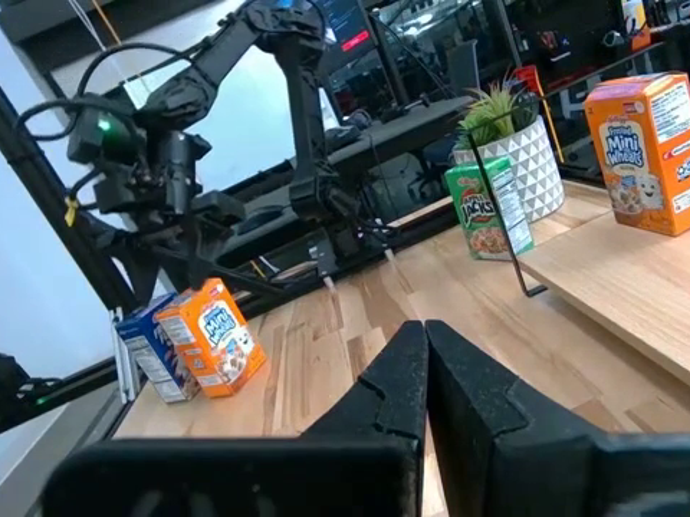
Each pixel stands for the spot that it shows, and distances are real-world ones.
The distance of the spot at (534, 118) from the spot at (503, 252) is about 200 millimetres.
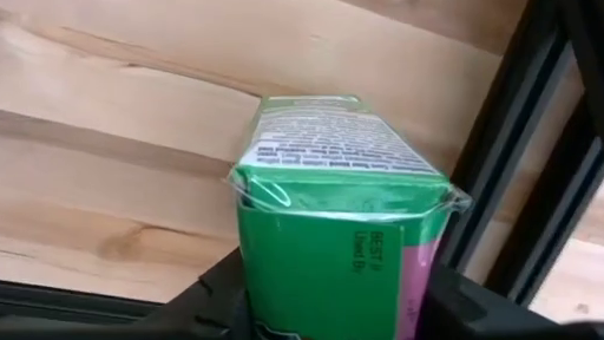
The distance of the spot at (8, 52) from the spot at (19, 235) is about 96 millimetres.
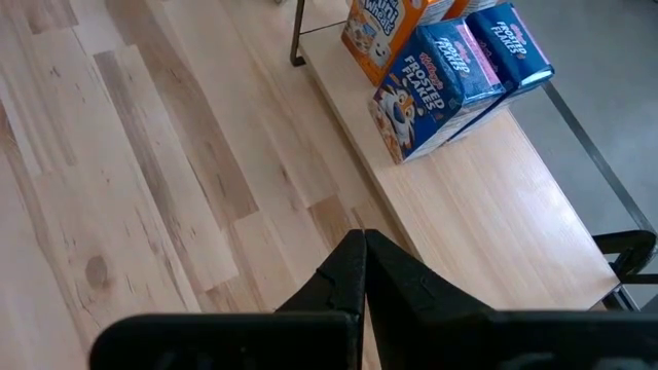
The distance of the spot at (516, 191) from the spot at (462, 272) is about 119 millimetres.
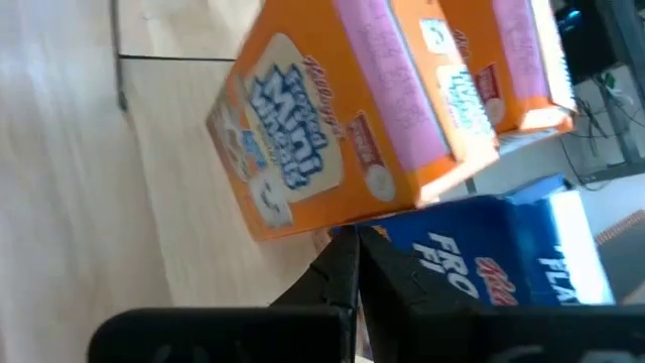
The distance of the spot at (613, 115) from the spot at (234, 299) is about 3101 millimetres.
